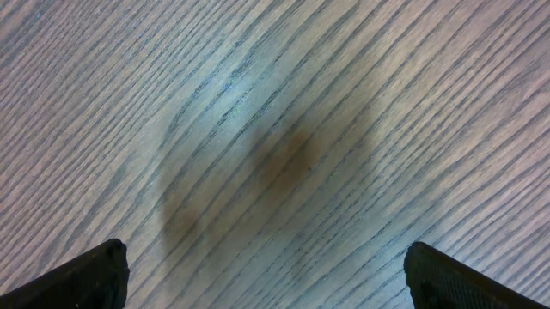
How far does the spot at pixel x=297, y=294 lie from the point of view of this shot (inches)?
About 6.1 in.
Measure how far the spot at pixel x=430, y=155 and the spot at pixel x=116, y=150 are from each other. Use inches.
About 6.5 in.
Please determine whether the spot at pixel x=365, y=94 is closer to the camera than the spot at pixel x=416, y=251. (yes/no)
No.
